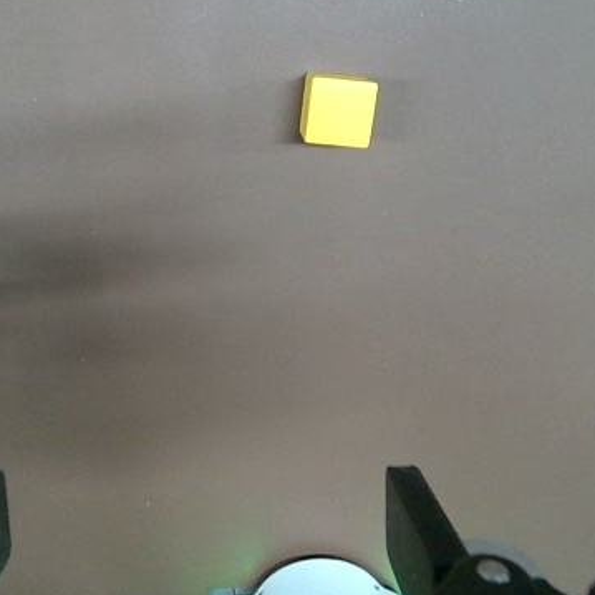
<question>Could you work out how far sideways the hand needs to shift to line up with the block at <338, 111> (meters)?</question>
<answer>right 0.088 m</answer>
<question>Suppose you drive the end effector forward by 0.16 m. Would you still come up short of the block at <338, 111>?</question>
<answer>yes</answer>
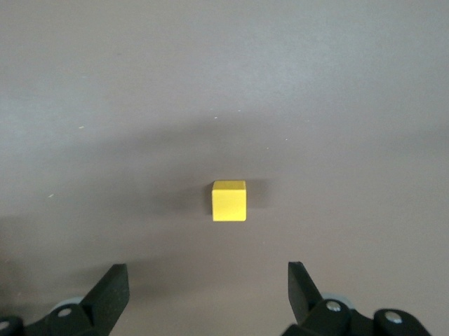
<question>Could you work out how far sideways the hand needs to shift to line up with the yellow block at <229, 201> (meters)?</question>
<answer>right 0.018 m</answer>
<question>Suppose you drive the end effector forward by 0.6 m. Would you still come up short of the yellow block at <229, 201>?</question>
<answer>no</answer>
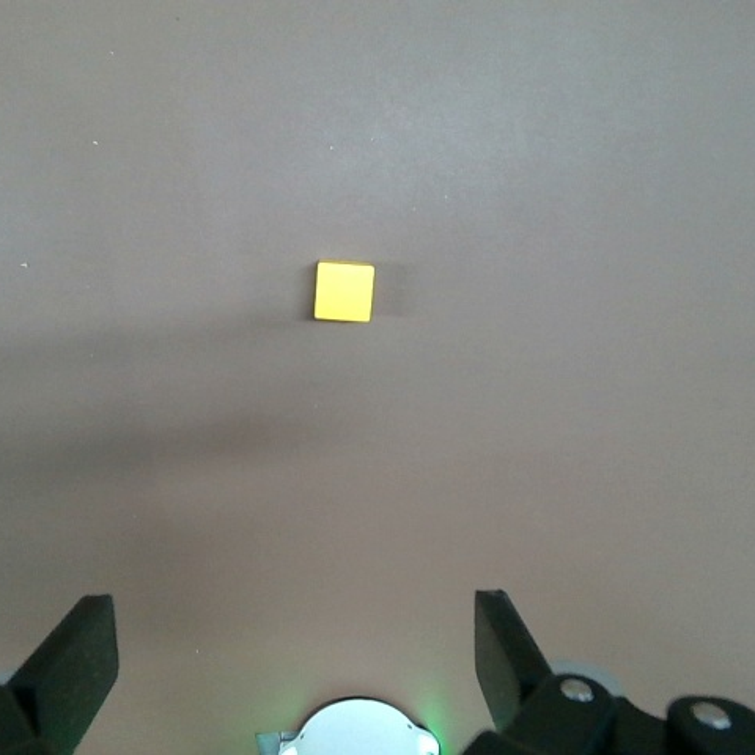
<question>Could you work out how far sideways the hand needs to shift to line up with the yellow cube at <343, 293> (meters)?</question>
<answer>right 0.021 m</answer>
<question>Suppose you drive the end effector forward by 0.5 m. Would you still come up short of the yellow cube at <343, 293>?</question>
<answer>no</answer>
